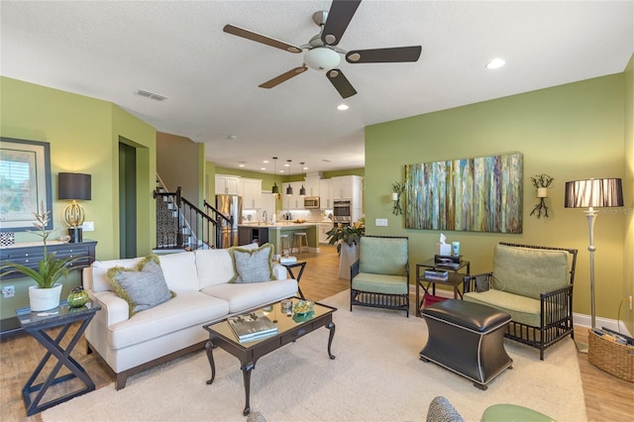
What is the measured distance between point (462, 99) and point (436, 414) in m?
4.05

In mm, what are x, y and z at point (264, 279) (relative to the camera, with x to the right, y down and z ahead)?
(-648, 842, 3539)

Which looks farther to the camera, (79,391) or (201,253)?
(201,253)

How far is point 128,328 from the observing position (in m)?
2.22

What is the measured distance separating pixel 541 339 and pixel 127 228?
6.25 metres

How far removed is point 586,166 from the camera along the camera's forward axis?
3.33 meters

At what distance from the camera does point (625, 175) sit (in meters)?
3.10

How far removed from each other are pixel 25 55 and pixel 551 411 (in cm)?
528

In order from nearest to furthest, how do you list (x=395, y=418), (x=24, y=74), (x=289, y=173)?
1. (x=395, y=418)
2. (x=24, y=74)
3. (x=289, y=173)

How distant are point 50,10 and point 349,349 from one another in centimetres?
371

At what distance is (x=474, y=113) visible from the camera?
13.4 feet

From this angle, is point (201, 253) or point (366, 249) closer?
point (201, 253)

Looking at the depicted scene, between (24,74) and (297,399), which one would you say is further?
(24,74)

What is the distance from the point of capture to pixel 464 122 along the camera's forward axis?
4.16m

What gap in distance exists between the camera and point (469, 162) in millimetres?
4086

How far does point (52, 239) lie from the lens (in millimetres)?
3535

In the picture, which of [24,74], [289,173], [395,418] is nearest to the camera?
[395,418]

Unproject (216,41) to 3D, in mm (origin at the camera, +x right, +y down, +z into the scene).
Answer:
(-882, -1490, 2537)

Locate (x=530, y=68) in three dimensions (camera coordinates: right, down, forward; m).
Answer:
(2.25, -1.50, 3.04)

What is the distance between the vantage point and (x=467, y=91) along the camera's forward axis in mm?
3650

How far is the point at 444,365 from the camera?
2436mm

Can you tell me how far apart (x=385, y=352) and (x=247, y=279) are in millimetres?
1735

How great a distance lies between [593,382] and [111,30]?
4815 millimetres
